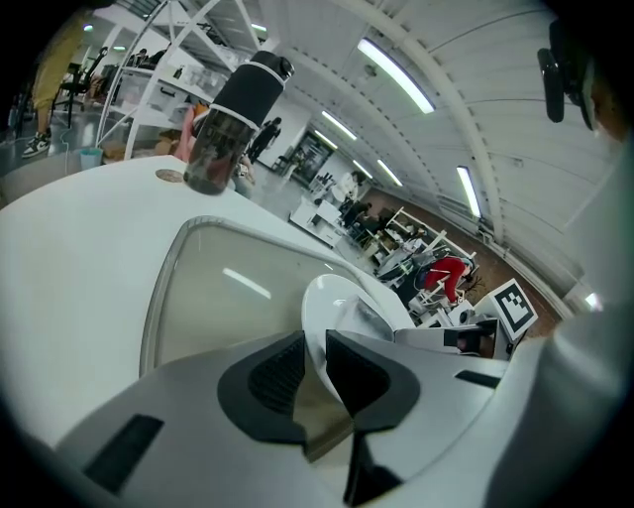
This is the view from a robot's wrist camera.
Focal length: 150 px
How far would I have to move to get from the spot at pixel <205, 251> to the spot at pixel <320, 233> in a straight line in meters? Round it. Just the number.
Answer: 2.6
Tell me how far into the scene the spot at pixel <440, 221> sits, measured from the camera. Answer in meters. Round it. Just the number.
Answer: 3.5
Estimate the distance from the camera to the spot at pixel <320, 233>. Answer in meters. Round it. Just the number.
Answer: 2.7
Note to self: check how much farther the spot at pixel <303, 224> is from the camera than the spot at pixel <261, 259>. Answer in meters. Round it. Just the number.
Answer: 2.3
distance from camera to the spot at pixel <430, 233> in meters? Round it. Just the number.
Answer: 3.5
